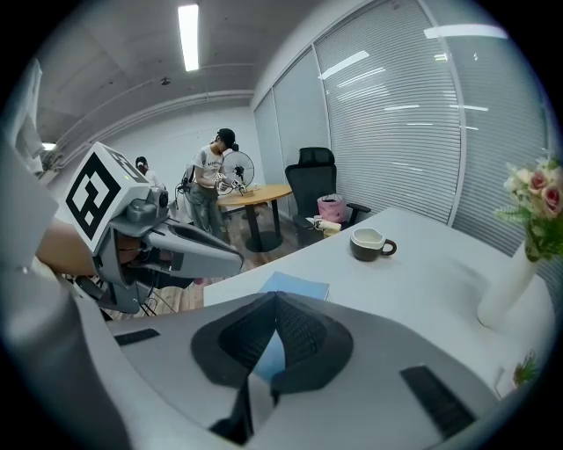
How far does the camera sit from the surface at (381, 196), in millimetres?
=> Estimated at 867 millimetres.
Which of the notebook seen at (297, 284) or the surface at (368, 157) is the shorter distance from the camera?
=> The notebook seen at (297, 284) is closer.
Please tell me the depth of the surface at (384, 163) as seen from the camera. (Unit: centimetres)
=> Approximately 75.5 centimetres.
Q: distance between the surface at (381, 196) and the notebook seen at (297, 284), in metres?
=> Around 1.010 metres, point to point.
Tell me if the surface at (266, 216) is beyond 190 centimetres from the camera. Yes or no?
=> yes
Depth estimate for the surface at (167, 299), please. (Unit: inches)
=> Somewhere near 40.3 inches.
